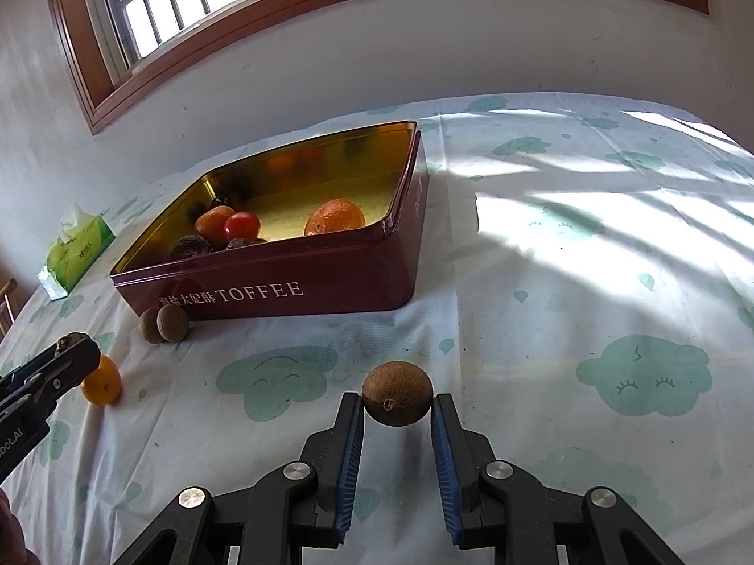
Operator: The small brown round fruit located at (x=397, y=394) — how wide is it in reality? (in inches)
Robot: 1.0 in
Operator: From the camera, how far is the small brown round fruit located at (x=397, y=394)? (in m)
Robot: 0.114 m
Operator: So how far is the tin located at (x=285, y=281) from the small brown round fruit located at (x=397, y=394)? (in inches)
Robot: 3.8 in
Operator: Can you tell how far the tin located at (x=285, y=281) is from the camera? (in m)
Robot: 0.178 m
